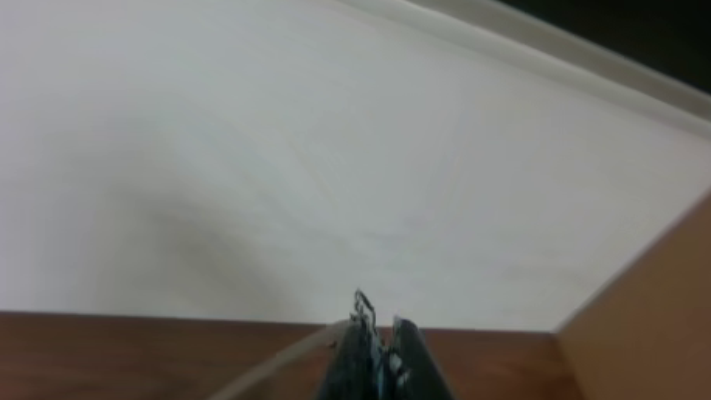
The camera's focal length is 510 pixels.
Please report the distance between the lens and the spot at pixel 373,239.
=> 482mm
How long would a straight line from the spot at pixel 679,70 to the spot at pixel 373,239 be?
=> 381mm
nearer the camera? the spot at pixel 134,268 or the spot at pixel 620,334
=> the spot at pixel 134,268
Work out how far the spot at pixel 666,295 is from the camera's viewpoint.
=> 590mm
